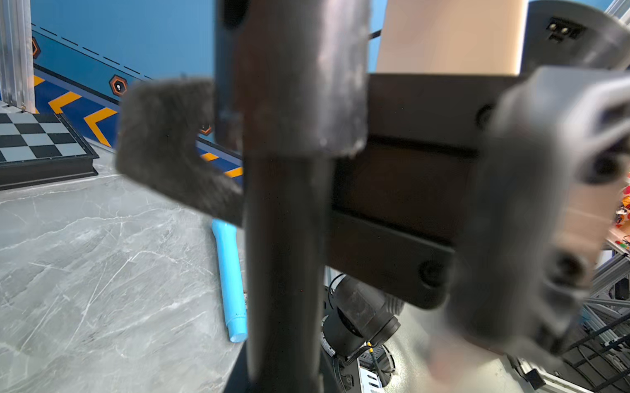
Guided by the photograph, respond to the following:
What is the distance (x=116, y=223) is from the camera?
43.0cm

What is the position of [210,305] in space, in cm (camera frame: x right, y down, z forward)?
(-16.0, 15.5, 40.6)

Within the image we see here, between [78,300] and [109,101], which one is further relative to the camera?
[109,101]

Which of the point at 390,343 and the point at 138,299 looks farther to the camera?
the point at 390,343

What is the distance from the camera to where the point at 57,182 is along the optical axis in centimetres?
43.2

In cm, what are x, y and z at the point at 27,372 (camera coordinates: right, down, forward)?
(-29.3, 16.9, 25.1)

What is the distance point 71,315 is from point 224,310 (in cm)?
18.7

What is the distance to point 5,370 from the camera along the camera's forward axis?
24.3cm

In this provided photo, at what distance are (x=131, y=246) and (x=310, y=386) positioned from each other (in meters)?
0.452

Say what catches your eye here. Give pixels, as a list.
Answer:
- black stand pole (286, 252)

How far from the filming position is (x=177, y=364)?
1.071ft

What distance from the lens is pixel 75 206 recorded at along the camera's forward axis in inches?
16.33

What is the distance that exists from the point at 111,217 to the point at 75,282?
12.5 centimetres

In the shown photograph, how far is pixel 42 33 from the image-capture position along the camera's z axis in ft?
1.684

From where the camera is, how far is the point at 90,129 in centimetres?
60.8

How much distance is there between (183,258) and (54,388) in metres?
0.213

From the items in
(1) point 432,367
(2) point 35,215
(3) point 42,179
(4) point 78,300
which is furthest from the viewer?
(1) point 432,367

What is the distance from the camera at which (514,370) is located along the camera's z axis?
655 millimetres
